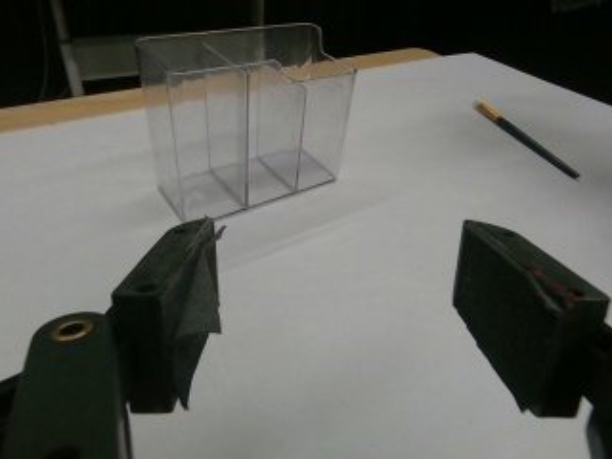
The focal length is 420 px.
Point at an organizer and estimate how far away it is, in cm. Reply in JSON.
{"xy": [247, 90], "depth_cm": 23.2}
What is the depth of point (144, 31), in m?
1.524
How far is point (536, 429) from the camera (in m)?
0.185
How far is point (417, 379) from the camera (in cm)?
19.9
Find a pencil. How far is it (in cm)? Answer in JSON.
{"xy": [482, 109], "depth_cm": 45.6}
